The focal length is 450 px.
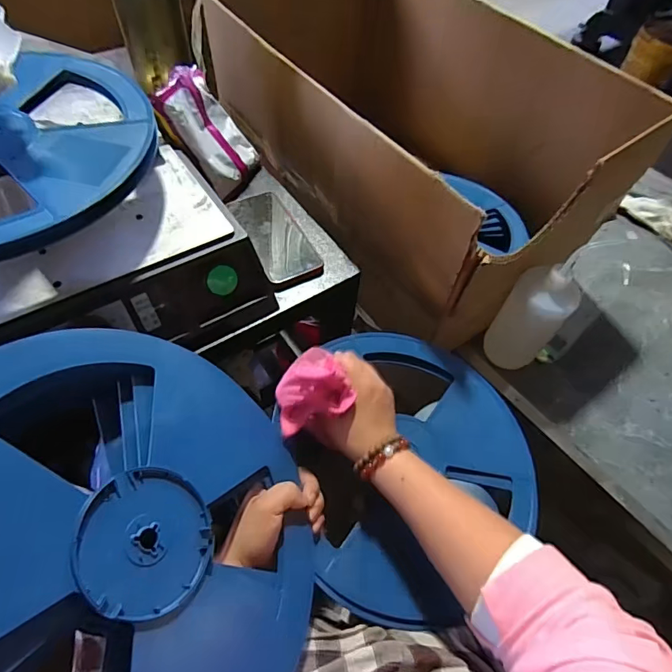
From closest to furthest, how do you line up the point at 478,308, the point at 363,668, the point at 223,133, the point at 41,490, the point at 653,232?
the point at 41,490, the point at 363,668, the point at 223,133, the point at 478,308, the point at 653,232

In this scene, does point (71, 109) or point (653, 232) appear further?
point (653, 232)

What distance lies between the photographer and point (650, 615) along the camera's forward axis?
104.2cm

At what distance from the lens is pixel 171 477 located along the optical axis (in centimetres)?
34.4

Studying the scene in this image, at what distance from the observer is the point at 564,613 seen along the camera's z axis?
12.73 inches

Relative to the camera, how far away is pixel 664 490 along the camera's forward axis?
0.679m

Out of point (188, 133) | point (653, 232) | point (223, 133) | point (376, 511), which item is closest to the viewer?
point (376, 511)

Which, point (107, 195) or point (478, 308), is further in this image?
point (478, 308)

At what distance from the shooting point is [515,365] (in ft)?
2.543

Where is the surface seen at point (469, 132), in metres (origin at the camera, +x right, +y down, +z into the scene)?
(0.297, -0.453, 1.025)

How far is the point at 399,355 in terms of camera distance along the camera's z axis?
1.944ft

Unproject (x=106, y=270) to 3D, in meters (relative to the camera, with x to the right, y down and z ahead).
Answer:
(-0.230, -0.065, 0.449)

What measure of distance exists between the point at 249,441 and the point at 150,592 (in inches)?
5.95

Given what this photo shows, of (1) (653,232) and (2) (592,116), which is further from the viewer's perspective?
(1) (653,232)

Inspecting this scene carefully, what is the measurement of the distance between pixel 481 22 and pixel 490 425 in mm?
755

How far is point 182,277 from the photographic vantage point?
0.476 metres

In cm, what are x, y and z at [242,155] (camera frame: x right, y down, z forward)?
(-13.5, -25.8, 65.1)

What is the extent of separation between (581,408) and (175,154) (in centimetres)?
72.9

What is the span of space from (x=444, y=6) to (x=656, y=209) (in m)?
0.629

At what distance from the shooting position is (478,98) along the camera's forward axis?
96.3 cm

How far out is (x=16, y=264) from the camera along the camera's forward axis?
43.8cm

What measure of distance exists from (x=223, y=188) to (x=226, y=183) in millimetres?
12

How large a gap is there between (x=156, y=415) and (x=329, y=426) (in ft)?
0.575
